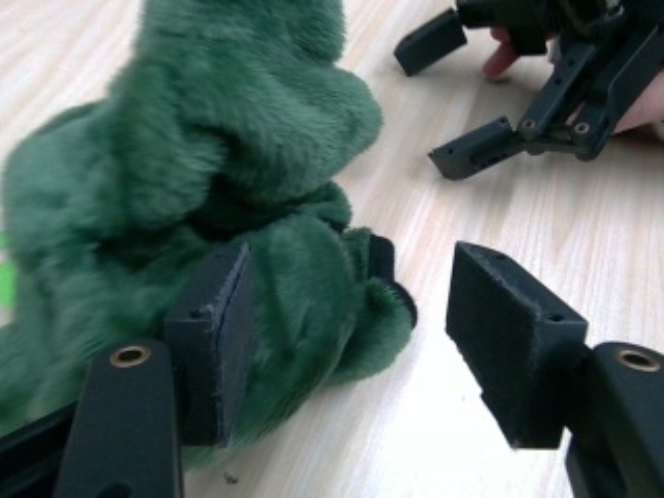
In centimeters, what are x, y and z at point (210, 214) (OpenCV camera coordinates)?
(-4.1, -1.2, 15.2)

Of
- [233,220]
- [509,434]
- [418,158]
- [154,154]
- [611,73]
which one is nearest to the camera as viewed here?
[509,434]

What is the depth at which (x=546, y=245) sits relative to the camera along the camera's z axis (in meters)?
0.234

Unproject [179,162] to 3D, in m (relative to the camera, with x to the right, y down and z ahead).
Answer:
(-0.042, -0.024, 0.121)

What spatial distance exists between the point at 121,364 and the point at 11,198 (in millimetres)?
91

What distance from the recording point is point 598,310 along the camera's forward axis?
21.9 centimetres

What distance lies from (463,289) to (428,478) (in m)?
0.102

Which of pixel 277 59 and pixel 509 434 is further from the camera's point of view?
pixel 277 59

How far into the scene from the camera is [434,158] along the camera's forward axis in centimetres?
23.0

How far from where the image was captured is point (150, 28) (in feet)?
0.406

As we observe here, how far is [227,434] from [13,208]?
0.096 metres

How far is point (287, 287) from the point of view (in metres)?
0.130

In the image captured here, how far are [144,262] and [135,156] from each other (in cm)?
3.3

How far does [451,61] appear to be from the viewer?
11.93 inches

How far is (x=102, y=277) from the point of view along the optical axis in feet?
0.381

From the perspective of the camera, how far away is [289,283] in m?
0.131

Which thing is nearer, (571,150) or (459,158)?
(571,150)

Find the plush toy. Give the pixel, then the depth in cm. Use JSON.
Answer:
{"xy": [216, 135], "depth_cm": 12.8}
